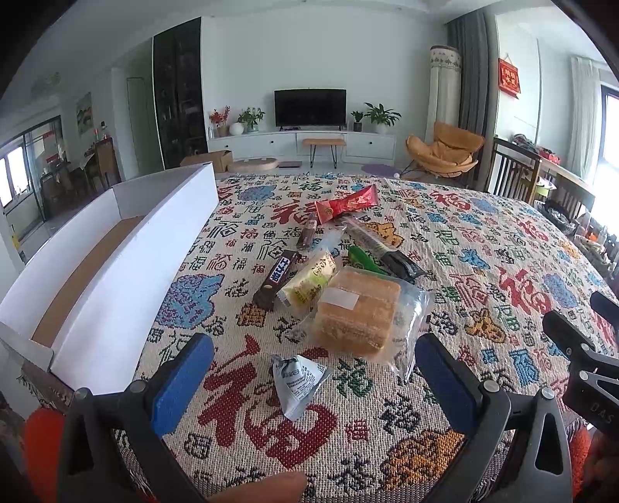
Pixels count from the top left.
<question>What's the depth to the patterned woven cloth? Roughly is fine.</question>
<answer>6 inches</answer>
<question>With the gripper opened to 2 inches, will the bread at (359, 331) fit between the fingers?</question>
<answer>no</answer>
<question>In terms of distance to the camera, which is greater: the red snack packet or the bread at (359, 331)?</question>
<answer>the red snack packet</answer>
